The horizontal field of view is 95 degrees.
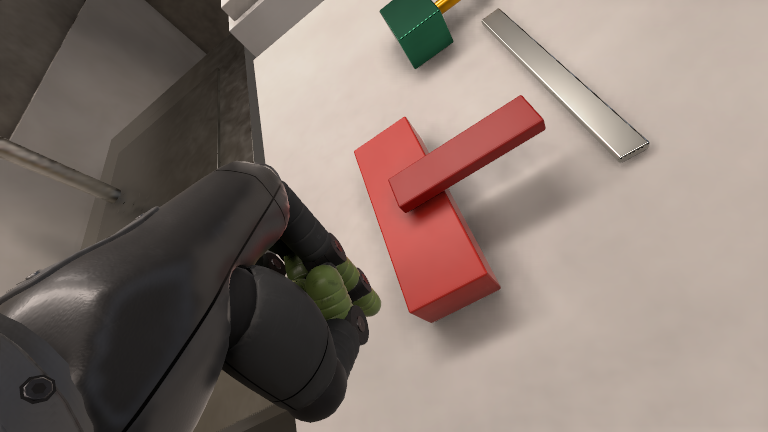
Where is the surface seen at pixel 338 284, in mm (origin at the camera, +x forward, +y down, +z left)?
(150, 29, 19)

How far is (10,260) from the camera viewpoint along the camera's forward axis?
1124 mm

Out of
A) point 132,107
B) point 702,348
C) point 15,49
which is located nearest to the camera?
point 702,348

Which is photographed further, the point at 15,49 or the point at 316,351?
the point at 15,49

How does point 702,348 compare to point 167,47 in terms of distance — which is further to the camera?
point 167,47

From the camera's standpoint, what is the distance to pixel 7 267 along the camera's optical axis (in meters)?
1.109

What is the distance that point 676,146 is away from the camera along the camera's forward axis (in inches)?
10.99

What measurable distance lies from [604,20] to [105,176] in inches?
66.21

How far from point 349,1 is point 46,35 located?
1.967 meters

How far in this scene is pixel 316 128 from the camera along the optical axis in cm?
53.5

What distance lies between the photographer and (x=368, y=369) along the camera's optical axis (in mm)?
330

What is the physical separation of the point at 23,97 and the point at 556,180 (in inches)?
80.82

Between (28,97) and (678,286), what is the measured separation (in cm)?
216.1

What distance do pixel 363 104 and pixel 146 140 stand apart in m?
1.178

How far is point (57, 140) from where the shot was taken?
4.815 feet

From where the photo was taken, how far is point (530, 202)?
1.048 feet

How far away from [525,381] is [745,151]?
0.751 feet

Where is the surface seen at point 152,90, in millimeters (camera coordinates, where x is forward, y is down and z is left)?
(2156, -760, 1402)

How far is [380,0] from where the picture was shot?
1.965ft

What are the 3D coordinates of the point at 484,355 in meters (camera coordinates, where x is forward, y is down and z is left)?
(0.285, 0.112, -0.081)

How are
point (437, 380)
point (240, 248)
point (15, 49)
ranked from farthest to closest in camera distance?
point (15, 49), point (437, 380), point (240, 248)

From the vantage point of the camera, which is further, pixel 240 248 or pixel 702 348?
pixel 702 348

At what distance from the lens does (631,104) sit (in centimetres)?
31.1
